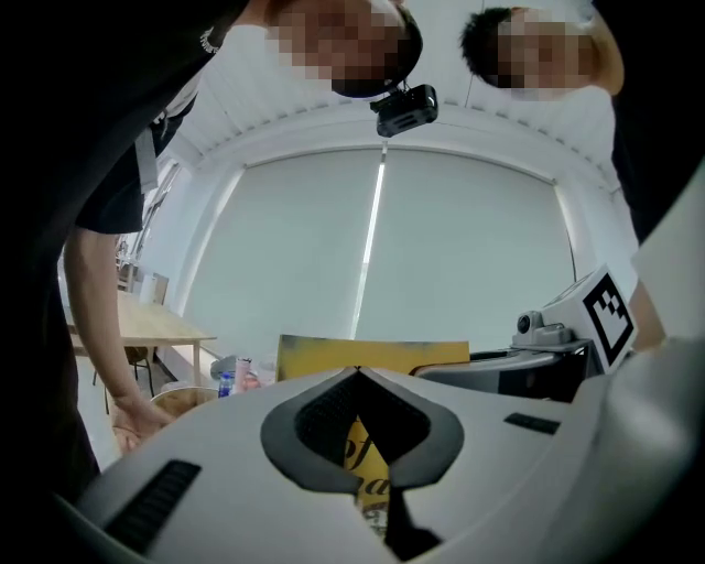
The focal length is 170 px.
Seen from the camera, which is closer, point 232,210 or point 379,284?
point 379,284

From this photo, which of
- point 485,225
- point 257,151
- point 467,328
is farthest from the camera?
point 257,151

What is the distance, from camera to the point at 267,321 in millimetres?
1142

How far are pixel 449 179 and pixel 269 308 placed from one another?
169.8 cm

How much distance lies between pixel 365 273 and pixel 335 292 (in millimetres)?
231

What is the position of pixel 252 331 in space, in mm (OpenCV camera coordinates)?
(-786, 361, 1151)

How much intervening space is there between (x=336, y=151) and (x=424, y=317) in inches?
64.99

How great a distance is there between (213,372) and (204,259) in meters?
1.21

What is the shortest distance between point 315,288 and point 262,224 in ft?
2.69

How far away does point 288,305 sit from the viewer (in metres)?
1.13

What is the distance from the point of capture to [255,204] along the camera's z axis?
55.73 inches

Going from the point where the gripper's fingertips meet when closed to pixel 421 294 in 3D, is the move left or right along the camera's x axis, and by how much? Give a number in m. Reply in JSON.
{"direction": "right", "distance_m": 0.390}

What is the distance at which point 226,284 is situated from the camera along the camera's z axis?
129.0 cm

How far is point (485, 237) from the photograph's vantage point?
92.8 centimetres

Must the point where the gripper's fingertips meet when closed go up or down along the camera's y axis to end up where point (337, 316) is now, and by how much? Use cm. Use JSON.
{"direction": "down", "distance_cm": 15.4}

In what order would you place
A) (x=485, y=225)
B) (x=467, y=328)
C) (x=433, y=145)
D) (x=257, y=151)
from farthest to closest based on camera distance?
(x=257, y=151), (x=433, y=145), (x=485, y=225), (x=467, y=328)

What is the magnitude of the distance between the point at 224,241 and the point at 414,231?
1.75m

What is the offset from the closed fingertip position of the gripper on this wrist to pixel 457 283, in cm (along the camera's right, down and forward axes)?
(61.8, -5.9, 80.7)

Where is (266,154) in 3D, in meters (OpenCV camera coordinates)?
(-0.998, -1.470, 1.470)

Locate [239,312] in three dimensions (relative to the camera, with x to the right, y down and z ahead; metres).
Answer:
(-0.945, 0.229, 1.206)

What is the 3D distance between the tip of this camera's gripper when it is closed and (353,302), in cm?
94.7

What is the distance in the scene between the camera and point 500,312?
0.83m

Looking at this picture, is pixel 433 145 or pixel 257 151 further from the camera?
pixel 257 151

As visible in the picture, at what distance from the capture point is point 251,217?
4.543 ft

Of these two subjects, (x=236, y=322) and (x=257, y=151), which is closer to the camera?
(x=236, y=322)

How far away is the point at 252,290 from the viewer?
3.996 ft

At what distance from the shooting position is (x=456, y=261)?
0.94 meters
